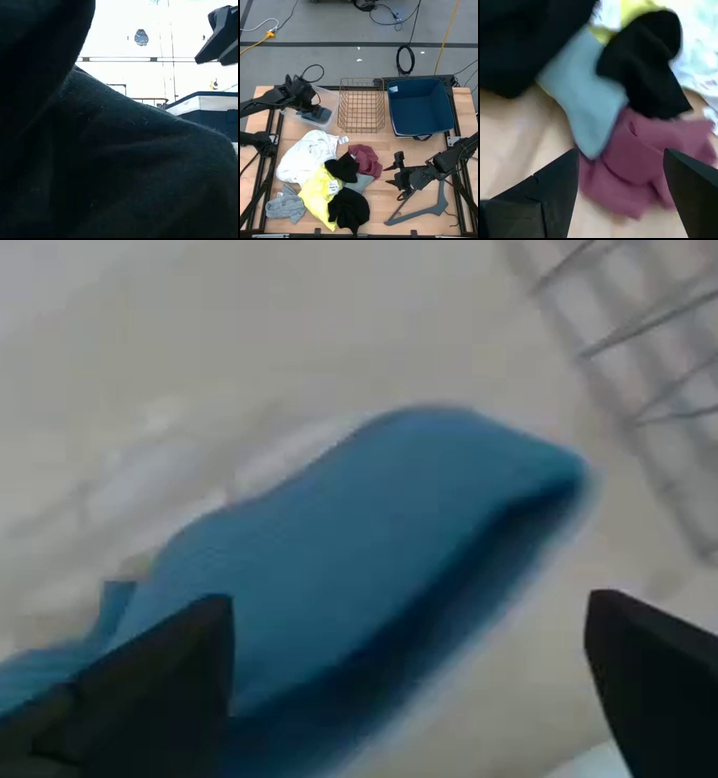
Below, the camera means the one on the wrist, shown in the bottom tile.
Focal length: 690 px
From the look of it, pixel (231, 400) is 214 millimeters from the camera.
The range from the camera to pixel (301, 505) is 213 millimeters.
Along the camera's viewing axis, pixel (69, 580) is 196 millimeters out.
